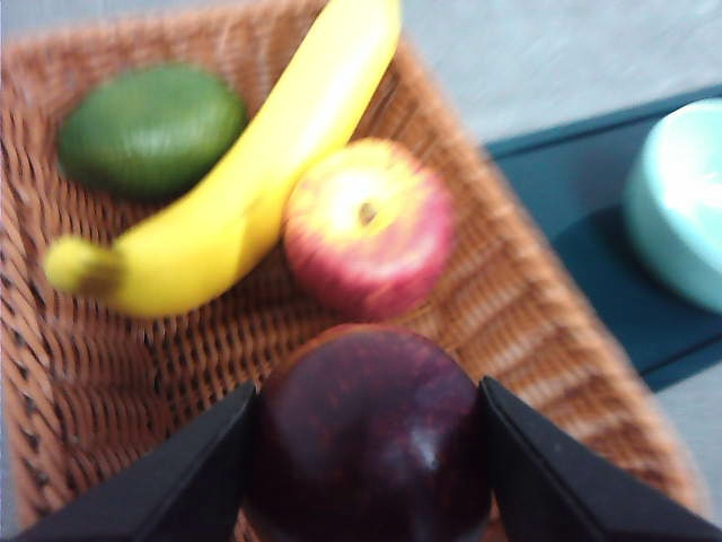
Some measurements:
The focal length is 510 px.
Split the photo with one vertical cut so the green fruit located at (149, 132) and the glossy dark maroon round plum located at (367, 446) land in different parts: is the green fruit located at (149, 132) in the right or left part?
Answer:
Left
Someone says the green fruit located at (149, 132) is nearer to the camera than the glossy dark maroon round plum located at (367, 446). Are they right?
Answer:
No
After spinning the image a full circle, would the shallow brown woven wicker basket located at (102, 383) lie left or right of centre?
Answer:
Left
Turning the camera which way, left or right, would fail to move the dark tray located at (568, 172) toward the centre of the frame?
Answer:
Left
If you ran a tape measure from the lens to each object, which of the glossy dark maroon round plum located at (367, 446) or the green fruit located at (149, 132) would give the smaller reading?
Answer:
The glossy dark maroon round plum
